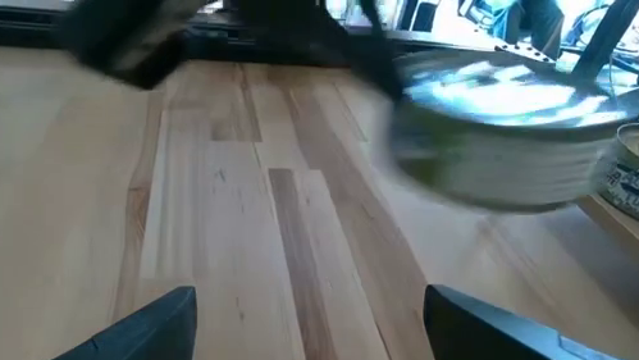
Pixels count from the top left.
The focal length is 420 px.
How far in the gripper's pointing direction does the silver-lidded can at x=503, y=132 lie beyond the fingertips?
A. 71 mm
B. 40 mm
B
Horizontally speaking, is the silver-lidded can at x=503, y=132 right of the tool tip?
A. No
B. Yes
B
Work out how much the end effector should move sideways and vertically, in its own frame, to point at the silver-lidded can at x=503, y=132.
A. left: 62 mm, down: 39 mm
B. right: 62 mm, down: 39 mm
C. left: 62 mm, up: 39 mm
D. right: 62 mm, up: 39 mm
D
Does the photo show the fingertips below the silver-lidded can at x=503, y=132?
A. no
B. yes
B
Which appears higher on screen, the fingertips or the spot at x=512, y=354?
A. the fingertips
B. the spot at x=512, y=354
A
